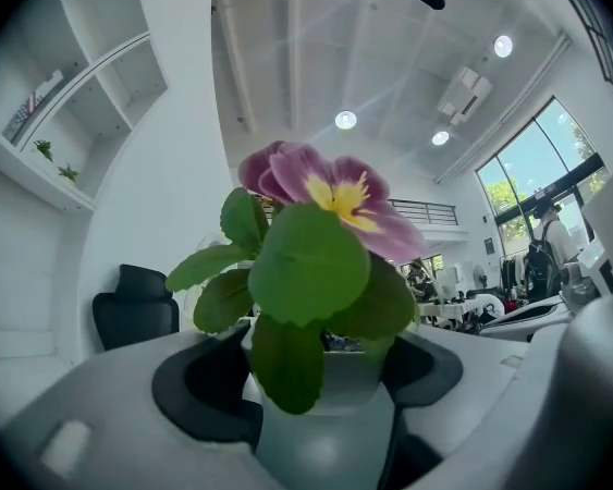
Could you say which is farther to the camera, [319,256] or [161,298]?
[161,298]

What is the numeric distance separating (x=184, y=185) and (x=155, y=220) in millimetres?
357

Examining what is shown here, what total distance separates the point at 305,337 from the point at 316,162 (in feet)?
0.292

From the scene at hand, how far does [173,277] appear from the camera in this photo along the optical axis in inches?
3.08

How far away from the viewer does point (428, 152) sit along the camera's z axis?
3814mm

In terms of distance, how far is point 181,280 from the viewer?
0.255 feet

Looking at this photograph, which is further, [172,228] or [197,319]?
[172,228]

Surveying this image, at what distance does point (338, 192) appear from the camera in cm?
8.7

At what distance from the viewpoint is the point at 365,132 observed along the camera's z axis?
145.67 inches

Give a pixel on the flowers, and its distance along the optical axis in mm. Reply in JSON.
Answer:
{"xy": [328, 190], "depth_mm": 87}

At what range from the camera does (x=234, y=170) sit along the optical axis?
4.499 m

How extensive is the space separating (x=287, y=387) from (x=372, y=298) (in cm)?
5.9

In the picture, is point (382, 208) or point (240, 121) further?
point (240, 121)

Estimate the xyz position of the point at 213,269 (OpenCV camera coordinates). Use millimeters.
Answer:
(-51, 14, 83)

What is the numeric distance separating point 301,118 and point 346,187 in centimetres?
467.9

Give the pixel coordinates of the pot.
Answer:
(323,429)

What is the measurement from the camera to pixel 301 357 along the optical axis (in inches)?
2.56

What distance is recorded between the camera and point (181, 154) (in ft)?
2.754

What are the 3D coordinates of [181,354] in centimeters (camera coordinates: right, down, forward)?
(-5.5, 4.8, 5.4)
